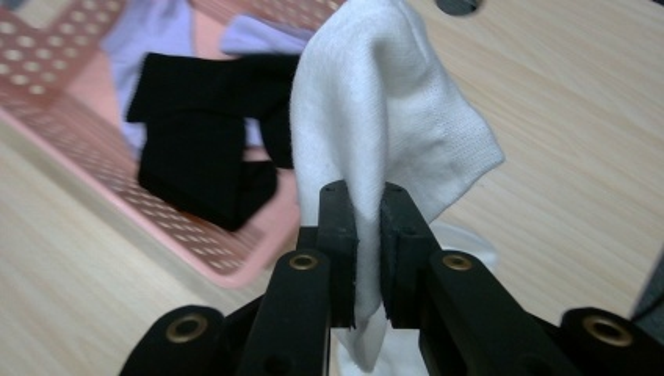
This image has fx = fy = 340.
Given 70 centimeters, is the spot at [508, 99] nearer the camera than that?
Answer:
Yes.
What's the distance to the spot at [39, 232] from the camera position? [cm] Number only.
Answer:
29.9
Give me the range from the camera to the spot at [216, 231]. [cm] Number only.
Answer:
27.5
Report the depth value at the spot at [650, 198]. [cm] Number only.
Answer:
27.3
